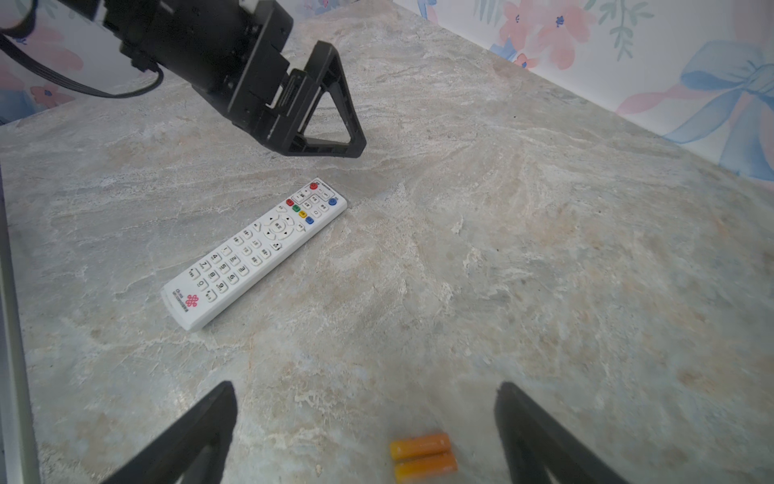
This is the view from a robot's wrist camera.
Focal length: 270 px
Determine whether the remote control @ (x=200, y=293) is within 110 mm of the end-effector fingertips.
no
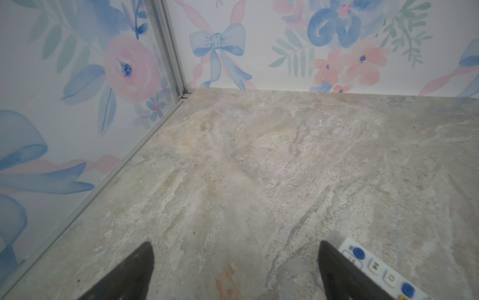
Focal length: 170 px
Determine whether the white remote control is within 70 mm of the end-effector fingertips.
no
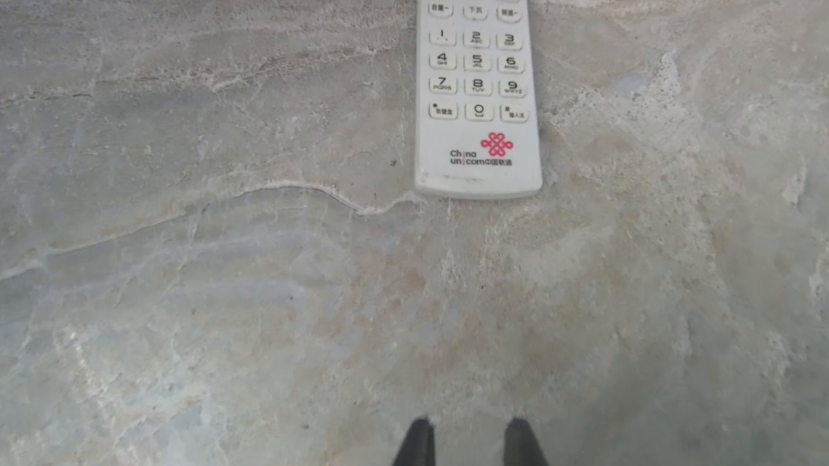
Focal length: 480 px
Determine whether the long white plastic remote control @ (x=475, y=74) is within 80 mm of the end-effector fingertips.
no
